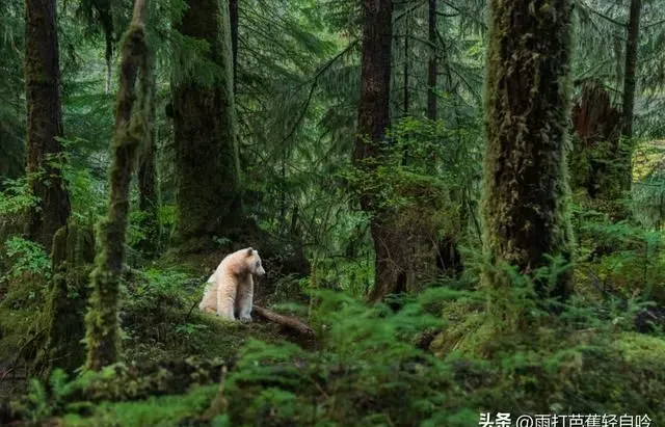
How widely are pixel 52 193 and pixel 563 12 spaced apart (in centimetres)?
691

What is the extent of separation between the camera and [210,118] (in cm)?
1207

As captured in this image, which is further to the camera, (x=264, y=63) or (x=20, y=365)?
(x=264, y=63)

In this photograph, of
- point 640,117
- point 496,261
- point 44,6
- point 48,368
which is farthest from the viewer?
point 640,117

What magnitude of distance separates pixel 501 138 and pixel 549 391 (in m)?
1.91

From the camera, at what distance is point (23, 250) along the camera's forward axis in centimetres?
716

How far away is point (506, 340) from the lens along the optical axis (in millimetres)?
3559

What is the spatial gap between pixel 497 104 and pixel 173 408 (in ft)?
10.6

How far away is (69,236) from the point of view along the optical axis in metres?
5.28

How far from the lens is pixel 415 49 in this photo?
16359 mm

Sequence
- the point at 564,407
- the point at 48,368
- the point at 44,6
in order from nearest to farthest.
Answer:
the point at 564,407, the point at 48,368, the point at 44,6

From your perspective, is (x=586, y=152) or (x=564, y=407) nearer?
(x=564, y=407)

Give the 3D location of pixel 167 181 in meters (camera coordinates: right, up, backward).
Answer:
(-5.34, 1.04, -18.38)

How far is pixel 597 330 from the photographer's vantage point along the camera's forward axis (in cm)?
366

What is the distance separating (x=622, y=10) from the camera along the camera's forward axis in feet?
53.0

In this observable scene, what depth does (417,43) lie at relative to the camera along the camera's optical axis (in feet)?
50.8

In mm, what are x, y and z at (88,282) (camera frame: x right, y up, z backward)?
(-2272, -639, -5285)

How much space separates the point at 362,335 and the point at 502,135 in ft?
7.10

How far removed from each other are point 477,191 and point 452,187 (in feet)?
4.01

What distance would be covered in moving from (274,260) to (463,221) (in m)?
5.19

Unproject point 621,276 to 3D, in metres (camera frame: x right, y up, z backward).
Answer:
(3.40, -0.74, -6.66)

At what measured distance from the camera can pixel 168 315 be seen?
687 centimetres

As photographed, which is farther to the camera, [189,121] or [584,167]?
[189,121]
